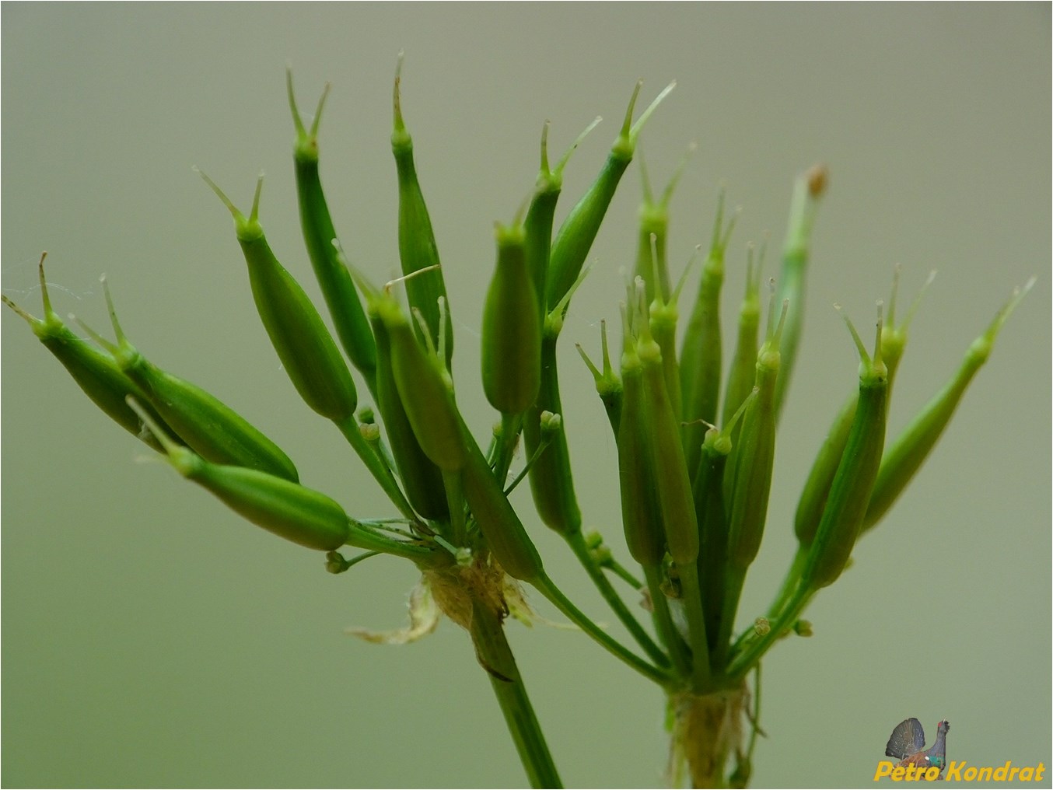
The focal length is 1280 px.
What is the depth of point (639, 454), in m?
0.046
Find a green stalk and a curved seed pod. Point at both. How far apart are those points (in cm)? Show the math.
Green stalk: at (598, 631), depth ≈ 4.8 cm
Curved seed pod: at (323, 246), depth ≈ 4.5 cm
Difference across the image ≈ 1.7 cm
Depth difference = 4.8 - 4.5 = 0.3 cm
Total distance = √(difference across the image² + depth difference²) = √(1.7² + 0.3²) = 1.7 cm
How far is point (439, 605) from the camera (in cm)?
4.8
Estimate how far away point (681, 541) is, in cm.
4.5
